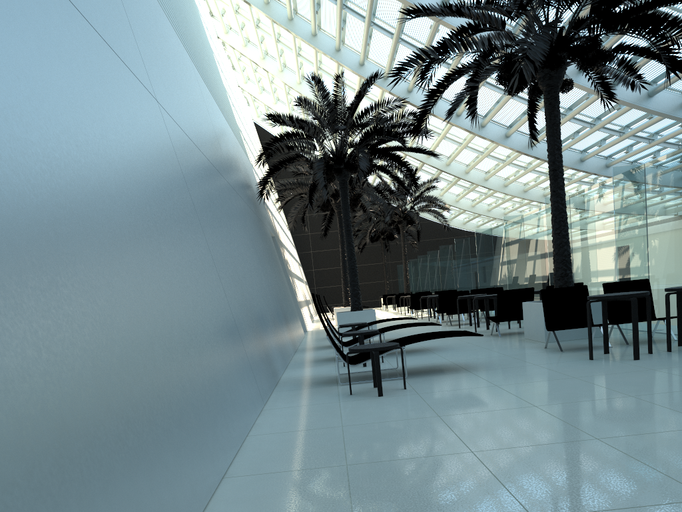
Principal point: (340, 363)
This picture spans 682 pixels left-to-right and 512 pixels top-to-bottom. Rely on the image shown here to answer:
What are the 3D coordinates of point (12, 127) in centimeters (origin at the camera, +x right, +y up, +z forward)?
(-135, 97, 238)

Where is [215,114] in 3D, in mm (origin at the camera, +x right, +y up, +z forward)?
(-2585, 5138, 11954)

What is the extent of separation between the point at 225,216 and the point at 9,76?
18.8 ft

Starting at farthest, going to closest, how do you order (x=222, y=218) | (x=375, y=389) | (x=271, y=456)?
(x=222, y=218) → (x=375, y=389) → (x=271, y=456)

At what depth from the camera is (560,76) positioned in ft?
30.7

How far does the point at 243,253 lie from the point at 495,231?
10.6 meters

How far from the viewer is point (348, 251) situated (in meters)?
15.3

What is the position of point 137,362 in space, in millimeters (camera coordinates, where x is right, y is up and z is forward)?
(-1020, 9, 2910)

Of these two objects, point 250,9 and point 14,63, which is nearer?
point 14,63

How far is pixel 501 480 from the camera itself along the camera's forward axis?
3186mm

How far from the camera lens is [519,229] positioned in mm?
14759

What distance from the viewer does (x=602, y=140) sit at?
1944cm

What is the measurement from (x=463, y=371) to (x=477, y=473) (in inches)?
157

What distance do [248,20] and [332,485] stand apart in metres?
24.6

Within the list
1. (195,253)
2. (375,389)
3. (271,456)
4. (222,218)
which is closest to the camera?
(271,456)

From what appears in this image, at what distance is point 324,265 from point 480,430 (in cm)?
3616

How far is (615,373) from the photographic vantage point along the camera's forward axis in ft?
19.8

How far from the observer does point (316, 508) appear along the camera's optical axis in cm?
305

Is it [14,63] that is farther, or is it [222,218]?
[222,218]

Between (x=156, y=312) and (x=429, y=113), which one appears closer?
(x=156, y=312)

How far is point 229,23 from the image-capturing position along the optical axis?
25.6 meters

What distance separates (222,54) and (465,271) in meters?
14.8

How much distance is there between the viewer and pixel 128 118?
4397mm
